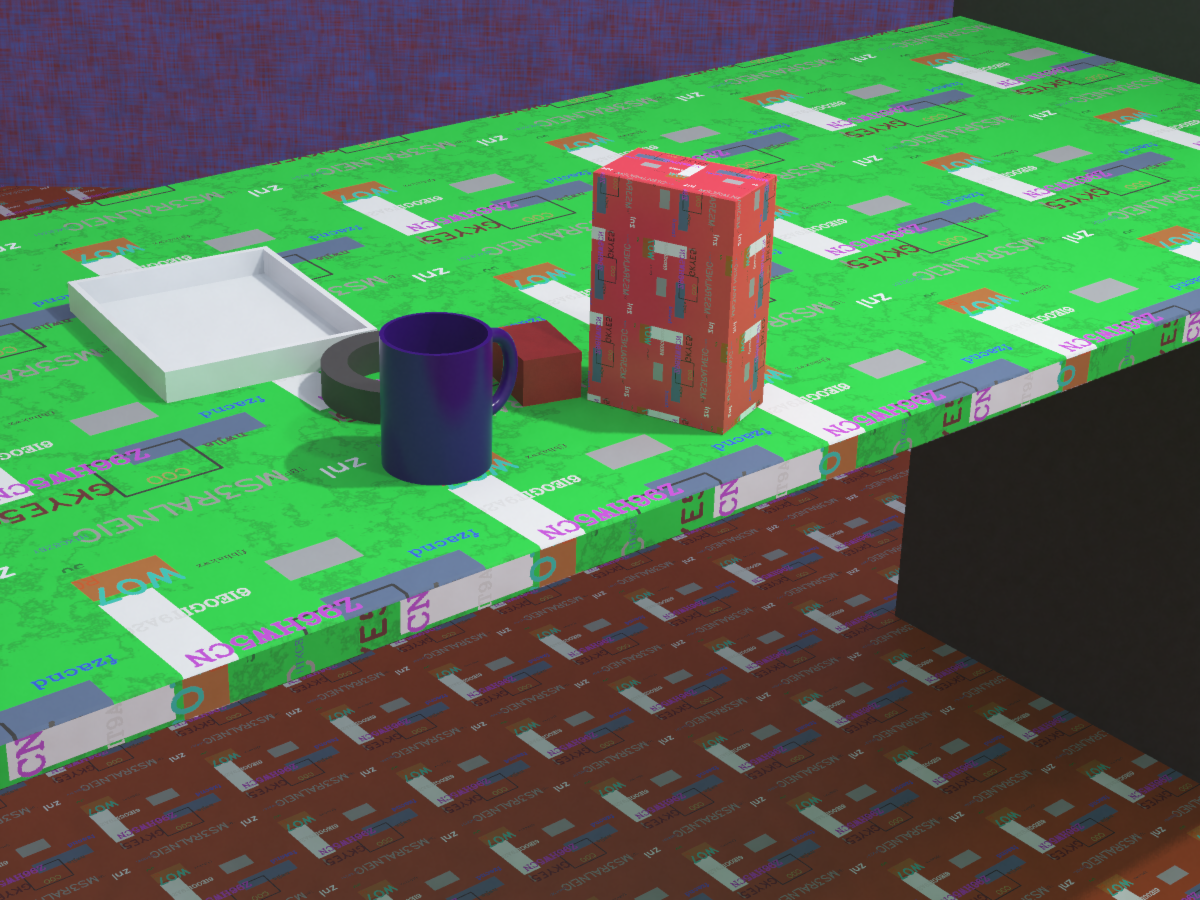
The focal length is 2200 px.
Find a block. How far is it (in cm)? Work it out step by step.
Location: (541, 364)
Edges: (518, 365), (581, 355)
Size in the image = sqrt((581 - 518)**2 + (365 - 355)**2) = 64 px
True size ~ 4.6 cm
Distance from the camera = focal length * true size / size in the image = 2200 * 4.6 / 64 = 158.1 cm
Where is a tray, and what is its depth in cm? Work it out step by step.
Location: (214, 321)
Edges: (105, 344), (340, 301)
Size in the image = sqrt((340 - 105)**2 + (344 - 301)**2) = 239 px
True size ~ 17.4 cm
Distance from the camera = focal length * true size / size in the image = 2200 * 17.4 / 239 = 160.2 cm
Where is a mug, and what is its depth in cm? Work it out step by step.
Location: (440, 396)
Edges: (448, 312), (448, 484)
Size in the image = 484 - 312 = 172 px
True size ~ 11.5 cm
Distance from the camera = focal length * true size / size in the image = 2200 * 11.5 / 172 = 147.1 cm
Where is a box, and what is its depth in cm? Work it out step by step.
Location: (680, 288)
Edges: (669, 420), (686, 157)
Size in the image = sqrt((686 - 669)**2 + (420 - 157)**2) = 264 px
True size ~ 17.9 cm
Distance from the camera = focal length * true size / size in the image = 2200 * 17.9 / 264 = 149.2 cm
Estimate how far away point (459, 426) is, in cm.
140.8
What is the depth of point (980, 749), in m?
2.611
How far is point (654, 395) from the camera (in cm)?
151.7
